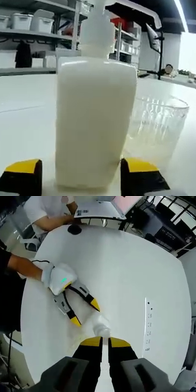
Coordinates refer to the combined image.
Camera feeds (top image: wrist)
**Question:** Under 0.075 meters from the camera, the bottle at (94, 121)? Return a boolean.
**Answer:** False

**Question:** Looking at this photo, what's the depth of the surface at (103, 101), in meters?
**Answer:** 0.097 meters

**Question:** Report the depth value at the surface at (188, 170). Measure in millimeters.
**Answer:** 147 millimeters

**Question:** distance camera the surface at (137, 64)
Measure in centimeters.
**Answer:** 467.7 centimeters

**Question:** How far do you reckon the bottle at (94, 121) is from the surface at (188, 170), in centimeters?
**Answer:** 15.9 centimeters

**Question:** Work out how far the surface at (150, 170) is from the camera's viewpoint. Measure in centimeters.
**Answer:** 8.4 centimeters

